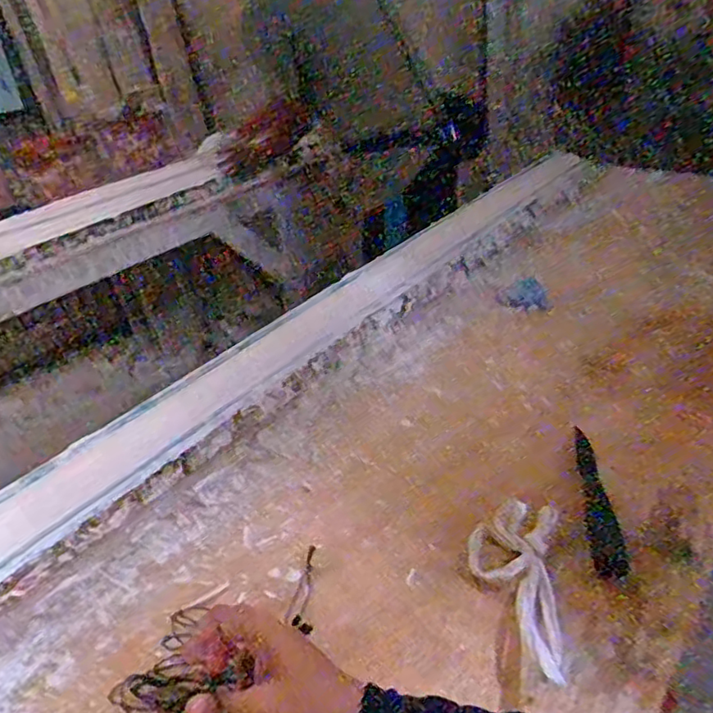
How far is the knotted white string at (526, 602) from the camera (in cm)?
50.0
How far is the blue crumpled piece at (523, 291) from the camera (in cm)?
90.6
